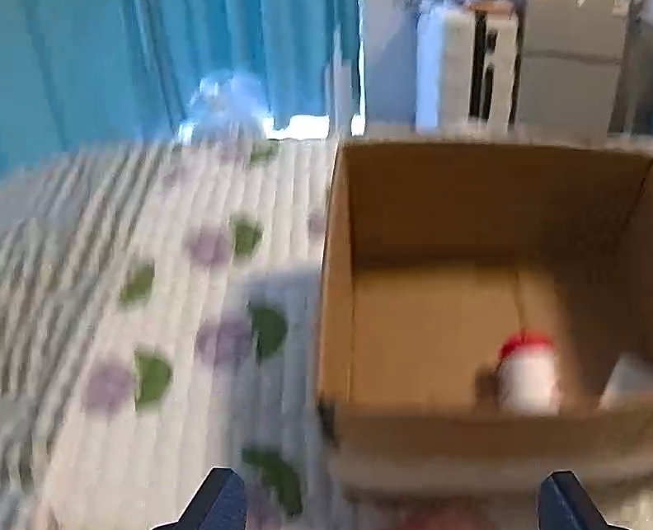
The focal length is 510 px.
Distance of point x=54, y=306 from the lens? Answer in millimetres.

It's about 341 millimetres away.

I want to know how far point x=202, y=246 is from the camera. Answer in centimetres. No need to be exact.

Estimated at 39 centimetres.

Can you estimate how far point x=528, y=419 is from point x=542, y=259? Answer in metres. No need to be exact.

Around 0.21 metres.

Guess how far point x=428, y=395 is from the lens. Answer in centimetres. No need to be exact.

Point x=428, y=395 sits about 30 centimetres away.

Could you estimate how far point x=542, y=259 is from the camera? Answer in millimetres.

About 362 millimetres.

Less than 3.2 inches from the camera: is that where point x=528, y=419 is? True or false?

false

